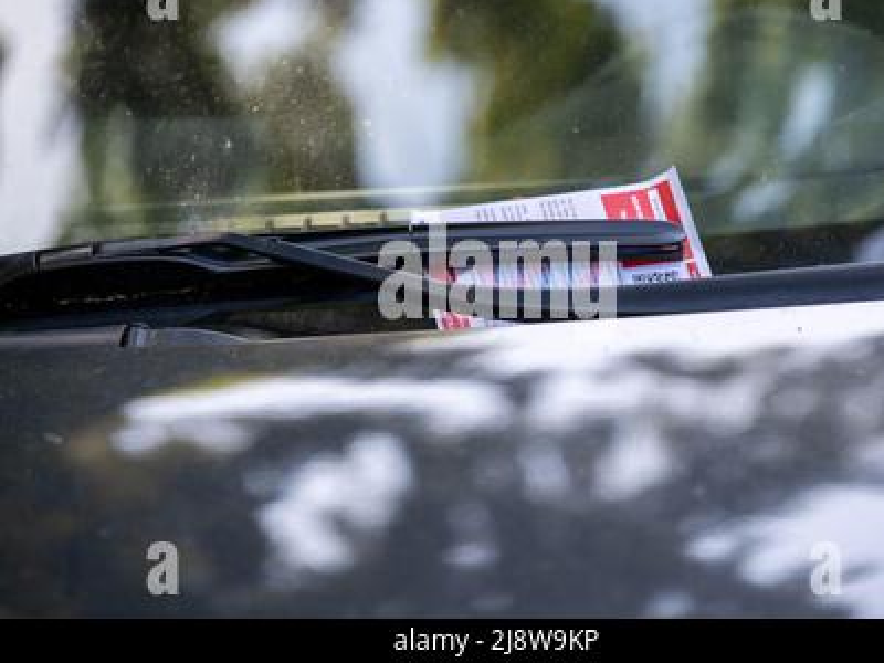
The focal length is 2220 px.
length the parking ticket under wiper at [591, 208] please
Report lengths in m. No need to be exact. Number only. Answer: 0.2
